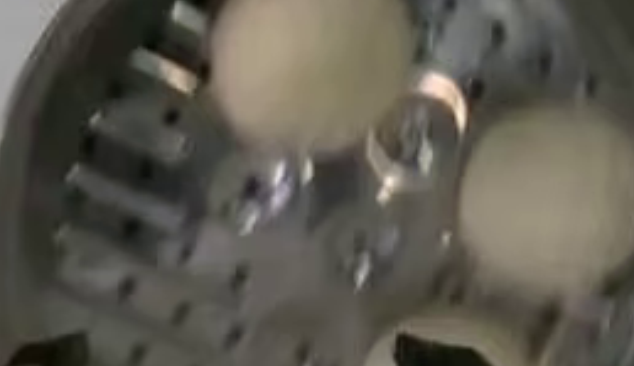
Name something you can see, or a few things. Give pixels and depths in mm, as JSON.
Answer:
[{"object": "tray", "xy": [222, 237], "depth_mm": 323}]

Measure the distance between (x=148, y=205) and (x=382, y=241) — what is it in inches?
3.88

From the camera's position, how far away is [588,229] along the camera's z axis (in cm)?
31.7

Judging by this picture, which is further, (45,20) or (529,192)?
(45,20)

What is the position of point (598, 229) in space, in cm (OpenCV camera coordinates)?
(10.3, 1.7, 31.9)

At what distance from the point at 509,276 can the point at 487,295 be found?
0.081 feet

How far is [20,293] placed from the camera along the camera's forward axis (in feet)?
0.959

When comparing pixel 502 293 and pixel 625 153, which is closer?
pixel 625 153

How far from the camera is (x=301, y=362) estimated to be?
1.118 feet

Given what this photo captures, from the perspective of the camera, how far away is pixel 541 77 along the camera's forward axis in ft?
1.157

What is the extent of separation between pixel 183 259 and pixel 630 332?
20.5cm

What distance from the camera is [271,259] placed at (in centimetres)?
33.1

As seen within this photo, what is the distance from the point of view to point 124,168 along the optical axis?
1.009 ft

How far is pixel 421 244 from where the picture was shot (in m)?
0.348

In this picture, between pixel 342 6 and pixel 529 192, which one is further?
pixel 529 192

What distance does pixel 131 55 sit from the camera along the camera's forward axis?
0.301 metres

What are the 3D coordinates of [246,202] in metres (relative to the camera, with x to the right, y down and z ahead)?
(-0.029, 0.008, 0.324)

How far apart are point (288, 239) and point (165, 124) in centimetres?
6.9
